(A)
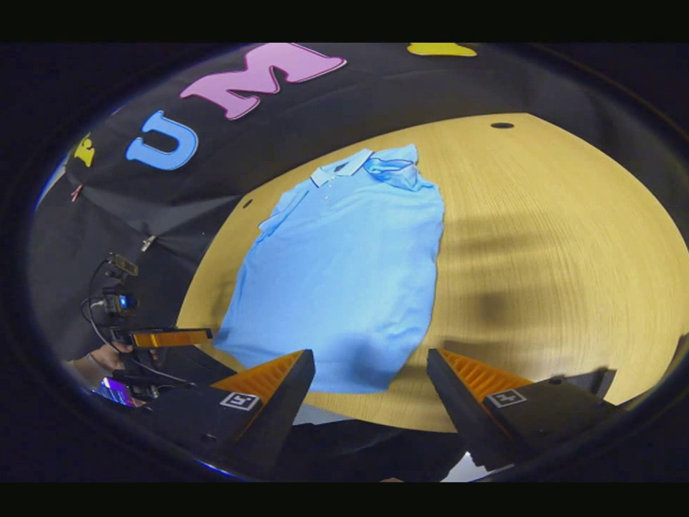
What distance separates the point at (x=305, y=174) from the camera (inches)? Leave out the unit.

25.4

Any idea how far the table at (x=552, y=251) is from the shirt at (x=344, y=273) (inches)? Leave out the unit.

10.5

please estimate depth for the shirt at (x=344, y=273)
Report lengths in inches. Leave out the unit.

12.4

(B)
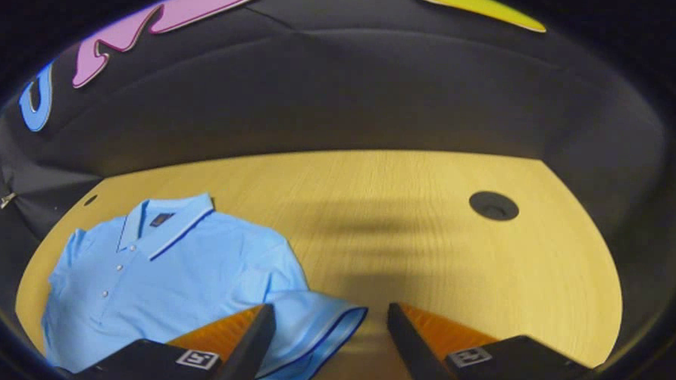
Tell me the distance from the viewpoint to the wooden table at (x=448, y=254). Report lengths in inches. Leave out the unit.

7.7

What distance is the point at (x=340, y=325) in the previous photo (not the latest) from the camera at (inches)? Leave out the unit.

10.6

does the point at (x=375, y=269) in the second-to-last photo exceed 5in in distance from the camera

Yes.

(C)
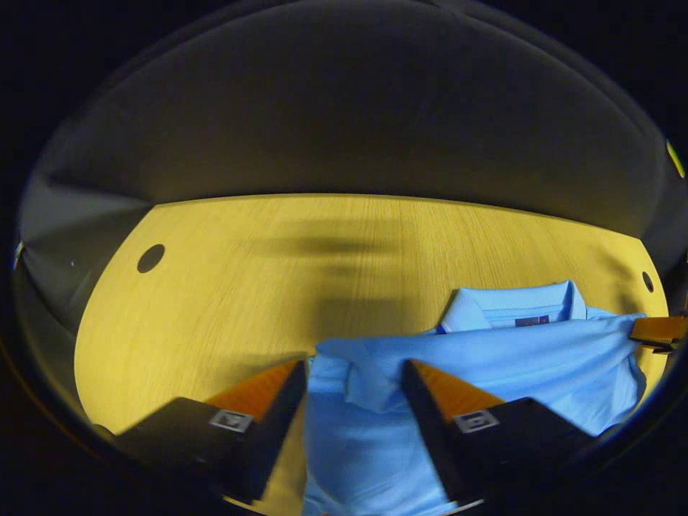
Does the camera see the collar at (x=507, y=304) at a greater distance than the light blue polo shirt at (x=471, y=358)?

Yes.

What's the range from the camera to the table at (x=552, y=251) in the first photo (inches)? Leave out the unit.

6.7

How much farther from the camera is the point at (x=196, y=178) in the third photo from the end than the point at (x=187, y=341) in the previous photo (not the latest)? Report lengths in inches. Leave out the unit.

24.6

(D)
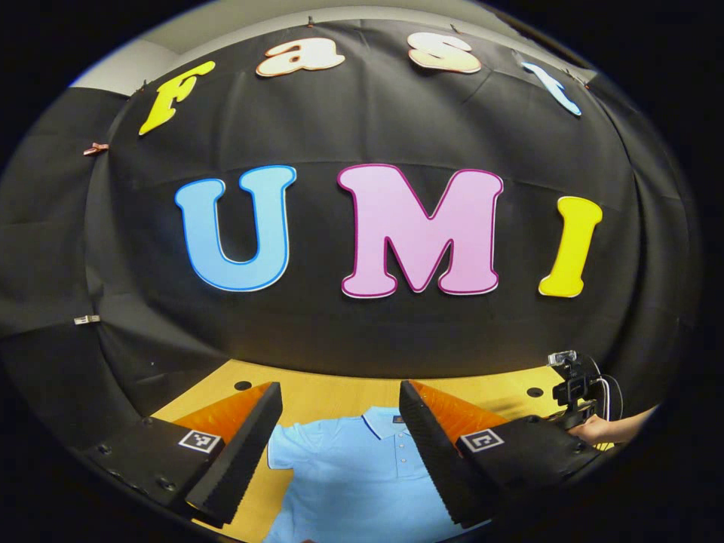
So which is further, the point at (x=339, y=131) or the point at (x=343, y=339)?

point at (x=343, y=339)

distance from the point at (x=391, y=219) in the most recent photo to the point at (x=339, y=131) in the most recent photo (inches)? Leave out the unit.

9.4

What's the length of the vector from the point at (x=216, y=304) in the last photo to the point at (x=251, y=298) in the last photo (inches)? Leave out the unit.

4.8

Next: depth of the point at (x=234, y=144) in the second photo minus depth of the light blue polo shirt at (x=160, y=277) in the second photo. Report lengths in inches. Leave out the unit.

7.3

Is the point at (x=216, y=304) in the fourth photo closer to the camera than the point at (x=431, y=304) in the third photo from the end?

No.

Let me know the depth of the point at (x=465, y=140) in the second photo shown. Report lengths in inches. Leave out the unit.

12.8

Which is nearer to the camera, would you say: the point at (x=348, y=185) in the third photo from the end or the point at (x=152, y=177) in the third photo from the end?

point at (x=348, y=185) in the third photo from the end

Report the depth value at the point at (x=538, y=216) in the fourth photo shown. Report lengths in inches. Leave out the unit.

17.4

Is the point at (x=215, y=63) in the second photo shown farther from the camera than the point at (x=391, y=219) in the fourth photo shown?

No.

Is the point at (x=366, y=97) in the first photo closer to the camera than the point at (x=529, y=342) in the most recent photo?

Yes.

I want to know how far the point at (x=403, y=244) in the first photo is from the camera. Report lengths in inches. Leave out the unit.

11.3

